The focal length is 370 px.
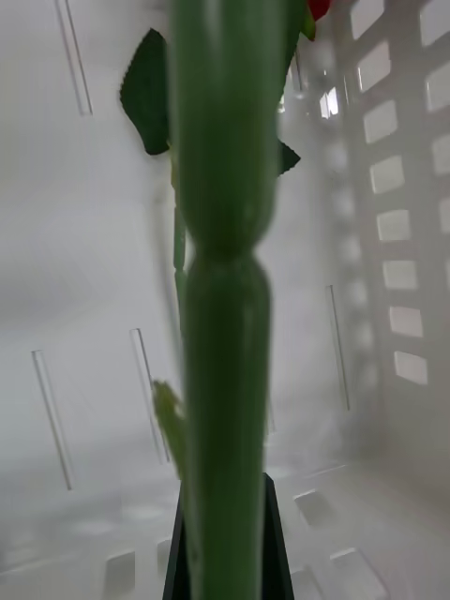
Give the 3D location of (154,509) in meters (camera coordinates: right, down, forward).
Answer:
(-0.035, 0.111, 0.195)

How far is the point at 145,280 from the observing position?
0.181 m

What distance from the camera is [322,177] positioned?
19.1 centimetres

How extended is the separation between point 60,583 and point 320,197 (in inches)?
9.00

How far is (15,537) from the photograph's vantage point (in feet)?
0.593

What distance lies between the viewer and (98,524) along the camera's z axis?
0.619ft

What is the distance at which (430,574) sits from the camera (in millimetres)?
150

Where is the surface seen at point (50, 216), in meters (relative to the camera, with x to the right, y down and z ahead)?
(-0.079, -0.040, 0.170)

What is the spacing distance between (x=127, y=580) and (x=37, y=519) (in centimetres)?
5.4

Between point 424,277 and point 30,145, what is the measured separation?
0.199 m

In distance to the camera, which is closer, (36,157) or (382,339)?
(36,157)

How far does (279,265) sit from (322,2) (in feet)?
0.420

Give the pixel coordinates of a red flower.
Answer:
(219,280)

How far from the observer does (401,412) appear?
200 millimetres

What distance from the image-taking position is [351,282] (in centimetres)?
19.8

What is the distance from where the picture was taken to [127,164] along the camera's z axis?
178 millimetres
